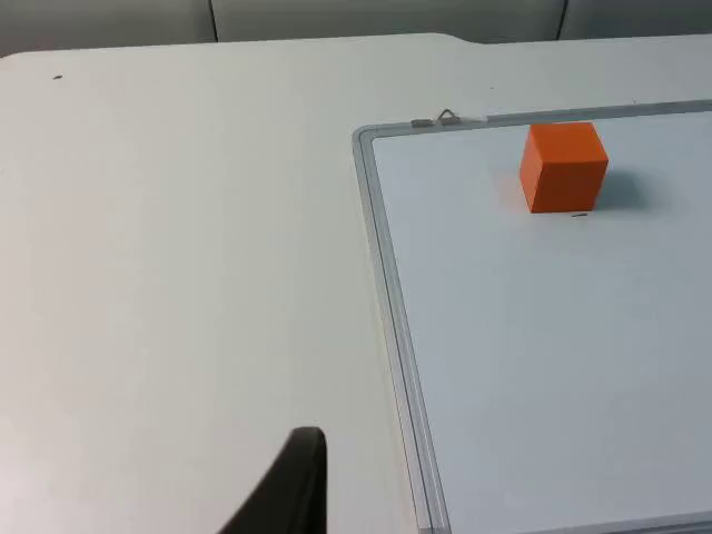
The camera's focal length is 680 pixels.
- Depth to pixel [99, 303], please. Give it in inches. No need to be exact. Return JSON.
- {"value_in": 20}
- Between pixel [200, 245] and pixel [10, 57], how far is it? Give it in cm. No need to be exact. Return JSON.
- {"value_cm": 37}
